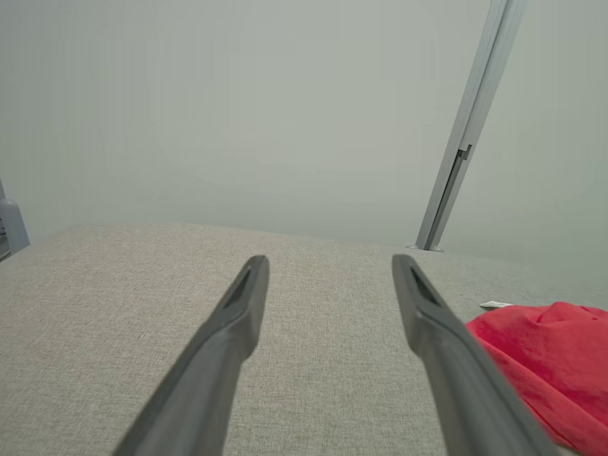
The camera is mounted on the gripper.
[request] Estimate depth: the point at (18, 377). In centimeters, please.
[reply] Somewhere near 21.7 cm.
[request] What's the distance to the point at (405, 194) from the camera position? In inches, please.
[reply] It's roughly 27.3 in from the lens.
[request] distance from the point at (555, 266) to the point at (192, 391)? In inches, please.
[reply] The distance is about 39.2 in.
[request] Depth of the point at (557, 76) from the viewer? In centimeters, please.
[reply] The point at (557, 76) sits about 57.6 cm away.
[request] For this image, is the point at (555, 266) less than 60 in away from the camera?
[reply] yes
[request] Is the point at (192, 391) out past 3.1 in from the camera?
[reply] no
